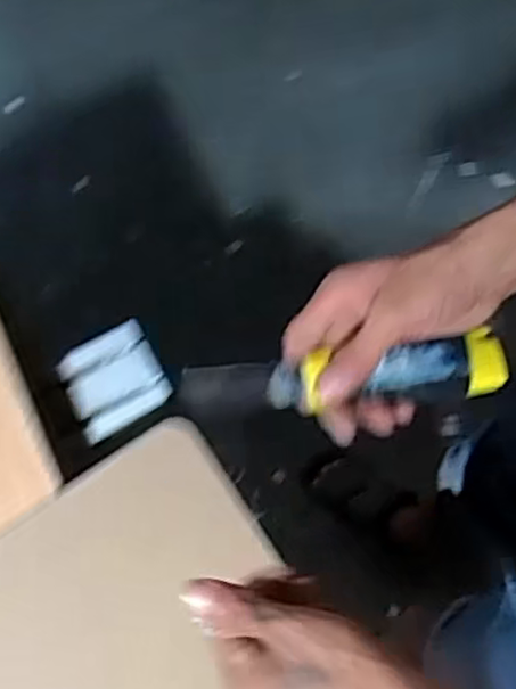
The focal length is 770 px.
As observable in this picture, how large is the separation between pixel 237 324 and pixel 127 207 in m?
0.35

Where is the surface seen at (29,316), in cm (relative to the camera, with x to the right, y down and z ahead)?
(-49.2, -6.4, 161.5)

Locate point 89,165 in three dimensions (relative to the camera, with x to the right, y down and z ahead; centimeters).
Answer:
(-37.9, -40.4, 166.4)

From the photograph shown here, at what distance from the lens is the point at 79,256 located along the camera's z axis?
5.369 ft

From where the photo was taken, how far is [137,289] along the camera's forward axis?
5.393 ft

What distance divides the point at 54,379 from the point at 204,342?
98.6 cm

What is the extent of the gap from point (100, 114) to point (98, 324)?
47.8cm

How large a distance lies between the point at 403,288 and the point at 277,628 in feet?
0.62

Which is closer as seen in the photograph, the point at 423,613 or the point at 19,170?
the point at 423,613

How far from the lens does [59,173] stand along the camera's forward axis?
1.64 metres

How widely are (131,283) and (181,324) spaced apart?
14.1 cm

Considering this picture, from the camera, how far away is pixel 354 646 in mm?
398

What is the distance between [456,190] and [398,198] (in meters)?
0.12

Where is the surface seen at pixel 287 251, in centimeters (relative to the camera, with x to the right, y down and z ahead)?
(6.3, -20.9, 167.0)

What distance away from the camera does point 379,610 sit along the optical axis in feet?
4.67

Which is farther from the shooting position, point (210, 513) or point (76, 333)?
point (76, 333)

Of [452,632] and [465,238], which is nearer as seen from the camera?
[465,238]

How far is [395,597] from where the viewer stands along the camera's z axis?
142.1 cm

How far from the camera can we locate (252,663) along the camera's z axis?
414 millimetres

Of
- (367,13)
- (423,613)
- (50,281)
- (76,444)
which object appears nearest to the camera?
(76,444)

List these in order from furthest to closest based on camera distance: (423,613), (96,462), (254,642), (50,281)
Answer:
(50,281) > (423,613) > (96,462) > (254,642)

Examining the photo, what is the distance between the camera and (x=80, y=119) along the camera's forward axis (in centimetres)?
167.4

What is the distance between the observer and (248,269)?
1658 mm
